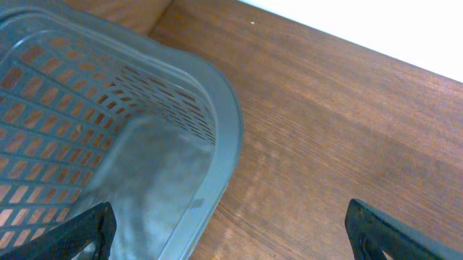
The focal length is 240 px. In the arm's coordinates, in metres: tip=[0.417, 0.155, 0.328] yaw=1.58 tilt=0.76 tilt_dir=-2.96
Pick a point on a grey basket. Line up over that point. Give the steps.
Grey basket: at (90, 76)
Going straight down, the gripper lands at: (261, 203)
Gap right in the image ≈ -0.228 m
Gap up in the image ≈ 0.170 m
Image right, in the arm's axes = (cos(yaw), sin(yaw)) = (cos(1.58), sin(1.58)) = (-0.009, 1.000)
Image up, in the arm's axes = (-sin(yaw), cos(yaw)) = (-1.000, -0.009)
Move = gap right × image right + gap up × image up = -0.228 × (-0.009, 1.000) + 0.170 × (-1.000, -0.009) = (-0.168, -0.230) m
Target = tip + move = (0.417, 0.155) + (-0.168, -0.230) = (0.249, -0.075) m
Distance to move = √((-0.168)² + (-0.230)²) = 0.285 m
Lined up to begin with (within 0.02 m)? 0.285 ≥ 0.02, so no
